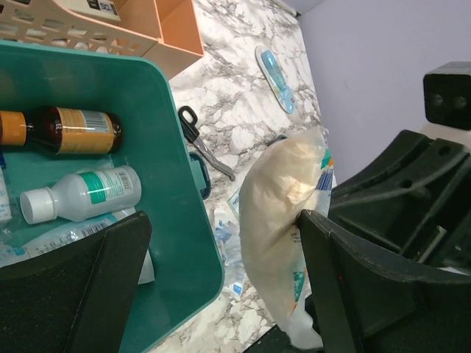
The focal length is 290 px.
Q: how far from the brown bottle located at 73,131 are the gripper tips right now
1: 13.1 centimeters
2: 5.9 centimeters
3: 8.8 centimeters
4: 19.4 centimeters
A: 4
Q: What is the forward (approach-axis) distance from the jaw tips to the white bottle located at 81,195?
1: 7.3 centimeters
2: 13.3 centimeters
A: 1
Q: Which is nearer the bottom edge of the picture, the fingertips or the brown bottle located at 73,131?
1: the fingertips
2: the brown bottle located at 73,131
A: 1
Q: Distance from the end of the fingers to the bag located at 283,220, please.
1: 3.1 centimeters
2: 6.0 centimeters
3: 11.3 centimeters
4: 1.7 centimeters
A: 1
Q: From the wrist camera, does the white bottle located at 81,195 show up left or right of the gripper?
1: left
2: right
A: 1
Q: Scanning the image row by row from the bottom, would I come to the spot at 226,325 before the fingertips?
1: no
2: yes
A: 2
